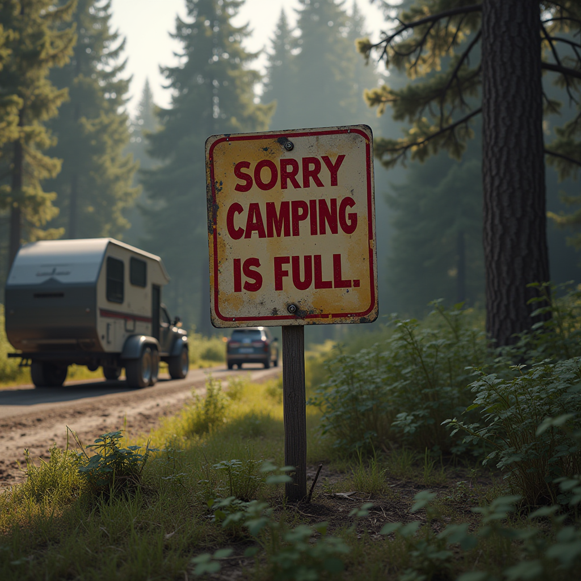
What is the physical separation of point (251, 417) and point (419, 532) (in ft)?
13.1

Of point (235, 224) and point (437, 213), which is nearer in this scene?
point (235, 224)

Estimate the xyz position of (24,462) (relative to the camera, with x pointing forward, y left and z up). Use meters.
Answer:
(5.04, 2.72, -1.75)

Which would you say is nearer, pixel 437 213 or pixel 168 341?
pixel 168 341

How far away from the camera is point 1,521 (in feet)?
9.28

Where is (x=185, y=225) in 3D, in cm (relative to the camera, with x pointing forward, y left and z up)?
(4012, 854, 527)

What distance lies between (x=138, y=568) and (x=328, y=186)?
7.30 feet

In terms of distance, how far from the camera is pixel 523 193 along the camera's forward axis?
6004 millimetres

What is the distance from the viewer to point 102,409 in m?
8.33

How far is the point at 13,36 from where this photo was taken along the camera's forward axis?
19031 millimetres

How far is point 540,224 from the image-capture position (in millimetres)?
6020

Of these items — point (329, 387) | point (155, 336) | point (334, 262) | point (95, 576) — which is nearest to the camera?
point (95, 576)

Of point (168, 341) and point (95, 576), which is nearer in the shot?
point (95, 576)

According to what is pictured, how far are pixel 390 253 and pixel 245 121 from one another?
74.9 ft

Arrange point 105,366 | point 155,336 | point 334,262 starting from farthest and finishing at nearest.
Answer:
point 155,336 → point 105,366 → point 334,262

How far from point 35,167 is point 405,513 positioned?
24.9 meters

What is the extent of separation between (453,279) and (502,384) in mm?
30217

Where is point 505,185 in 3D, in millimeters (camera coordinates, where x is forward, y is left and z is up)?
(6051, -2626, 1280)

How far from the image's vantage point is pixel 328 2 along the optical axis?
65500 millimetres

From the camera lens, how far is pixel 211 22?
4034cm

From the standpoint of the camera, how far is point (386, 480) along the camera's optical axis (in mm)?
3846

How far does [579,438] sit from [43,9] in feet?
90.4

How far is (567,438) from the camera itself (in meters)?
2.82
